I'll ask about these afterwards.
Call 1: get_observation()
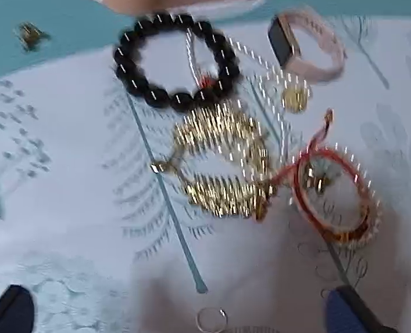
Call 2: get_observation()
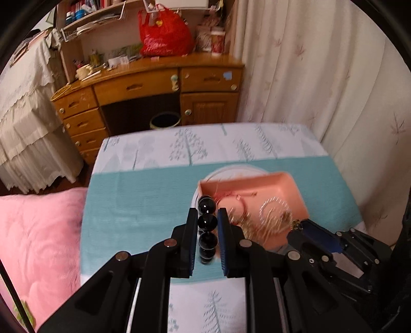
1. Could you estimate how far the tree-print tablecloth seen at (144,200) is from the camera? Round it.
About 28 centimeters
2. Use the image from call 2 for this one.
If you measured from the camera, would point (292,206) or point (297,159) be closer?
Point (292,206)
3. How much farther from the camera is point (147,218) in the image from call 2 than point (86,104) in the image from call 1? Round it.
4 centimeters
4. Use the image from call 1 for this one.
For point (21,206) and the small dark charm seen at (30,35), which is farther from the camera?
The small dark charm seen at (30,35)
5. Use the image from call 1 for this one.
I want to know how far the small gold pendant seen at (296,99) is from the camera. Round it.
About 25 centimeters
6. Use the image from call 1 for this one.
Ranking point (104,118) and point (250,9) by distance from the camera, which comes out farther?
Point (250,9)
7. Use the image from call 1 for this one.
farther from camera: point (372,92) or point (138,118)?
Point (372,92)
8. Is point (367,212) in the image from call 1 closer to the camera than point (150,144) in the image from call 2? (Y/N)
Y
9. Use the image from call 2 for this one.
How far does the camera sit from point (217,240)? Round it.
About 11 centimeters
